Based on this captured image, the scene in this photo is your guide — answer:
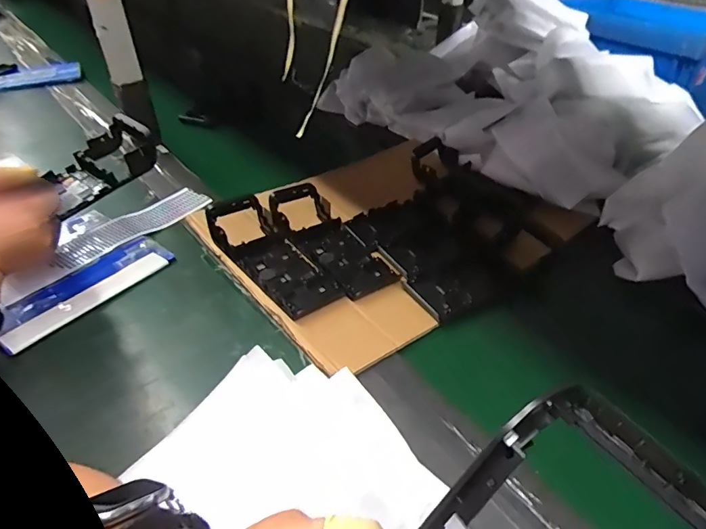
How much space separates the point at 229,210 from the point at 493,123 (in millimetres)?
510

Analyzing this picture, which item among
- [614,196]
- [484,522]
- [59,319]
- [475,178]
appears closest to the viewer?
[484,522]

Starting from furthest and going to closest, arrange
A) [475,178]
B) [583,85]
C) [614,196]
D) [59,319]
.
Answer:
[583,85] → [475,178] → [614,196] → [59,319]

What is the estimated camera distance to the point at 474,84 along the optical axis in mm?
1238

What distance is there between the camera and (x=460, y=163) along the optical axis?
829 millimetres

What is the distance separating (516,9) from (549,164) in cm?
51.4

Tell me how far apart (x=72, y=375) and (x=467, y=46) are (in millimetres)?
1235

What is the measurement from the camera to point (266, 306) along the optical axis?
560mm

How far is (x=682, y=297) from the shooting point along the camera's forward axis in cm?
61.0

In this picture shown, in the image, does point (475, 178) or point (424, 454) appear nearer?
point (424, 454)

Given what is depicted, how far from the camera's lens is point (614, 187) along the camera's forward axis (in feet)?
2.265

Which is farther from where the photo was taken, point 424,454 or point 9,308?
point 9,308

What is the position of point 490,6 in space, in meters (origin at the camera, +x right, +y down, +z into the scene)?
(0.314, -0.589, 1.061)

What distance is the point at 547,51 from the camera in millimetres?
995

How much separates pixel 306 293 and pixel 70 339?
267 mm

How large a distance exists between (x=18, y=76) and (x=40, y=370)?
45.47 inches

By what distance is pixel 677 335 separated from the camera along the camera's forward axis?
61.2cm

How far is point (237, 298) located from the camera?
1.929ft

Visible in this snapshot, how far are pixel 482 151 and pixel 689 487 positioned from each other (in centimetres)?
74.7

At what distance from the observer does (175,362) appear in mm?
508

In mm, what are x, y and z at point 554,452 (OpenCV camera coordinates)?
(179, 168, 399)

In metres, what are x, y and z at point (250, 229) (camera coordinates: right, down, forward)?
(-0.145, -0.049, 0.673)

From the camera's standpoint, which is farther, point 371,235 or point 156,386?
point 371,235
